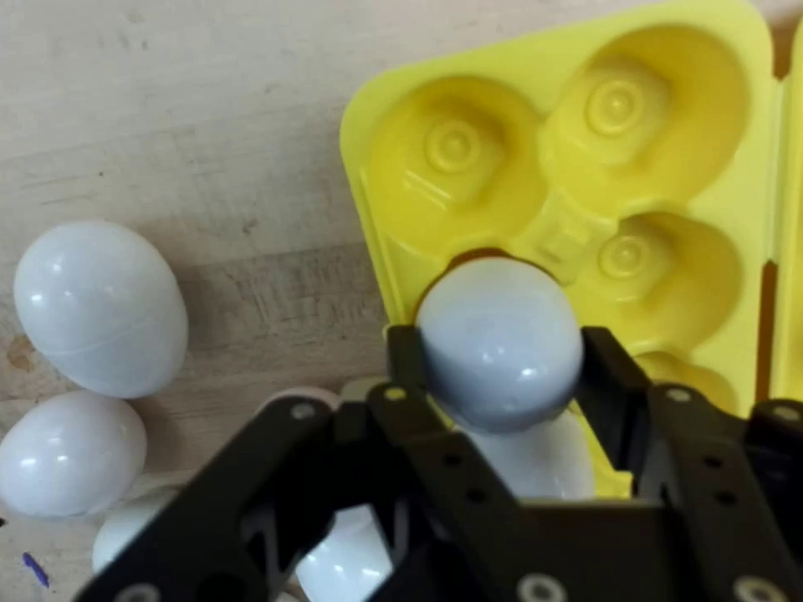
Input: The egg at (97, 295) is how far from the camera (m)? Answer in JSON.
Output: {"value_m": 0.18}
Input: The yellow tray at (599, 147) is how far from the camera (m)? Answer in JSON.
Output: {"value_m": 0.18}
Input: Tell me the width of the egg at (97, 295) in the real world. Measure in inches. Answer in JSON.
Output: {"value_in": 2}
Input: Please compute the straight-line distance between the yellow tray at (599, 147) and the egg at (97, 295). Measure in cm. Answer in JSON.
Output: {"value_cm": 15}
